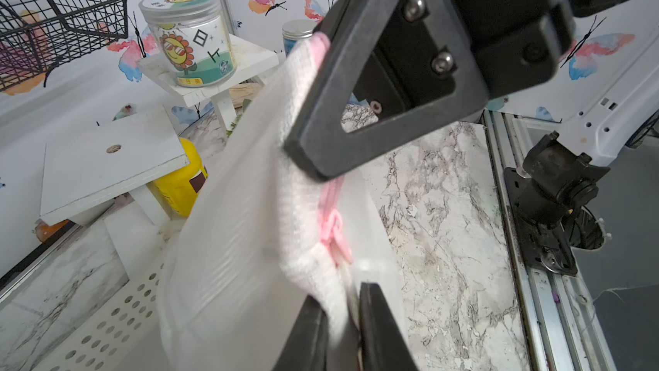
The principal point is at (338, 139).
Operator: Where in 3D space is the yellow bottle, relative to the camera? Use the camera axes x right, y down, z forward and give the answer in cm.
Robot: -25.3, 5.7, 40.0
